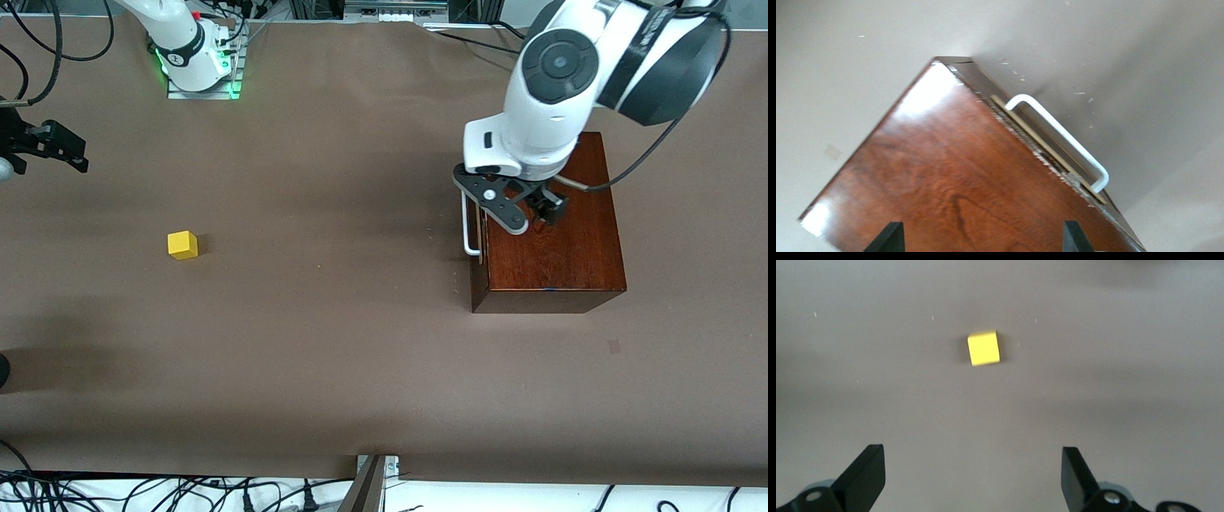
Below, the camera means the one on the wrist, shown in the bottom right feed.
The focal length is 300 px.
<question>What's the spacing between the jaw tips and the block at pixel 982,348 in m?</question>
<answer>0.365 meters</answer>
